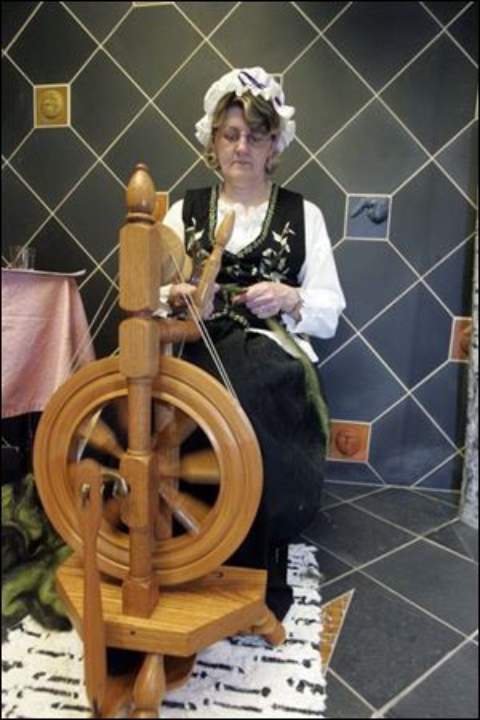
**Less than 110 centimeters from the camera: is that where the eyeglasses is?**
No.

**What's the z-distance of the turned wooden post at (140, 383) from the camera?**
About 113 centimeters.

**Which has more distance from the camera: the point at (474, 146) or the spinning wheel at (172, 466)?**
The point at (474, 146).

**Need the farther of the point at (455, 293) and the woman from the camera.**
The point at (455, 293).

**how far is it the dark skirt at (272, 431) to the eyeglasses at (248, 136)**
About 78 centimeters.

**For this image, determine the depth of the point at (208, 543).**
About 119 centimeters.

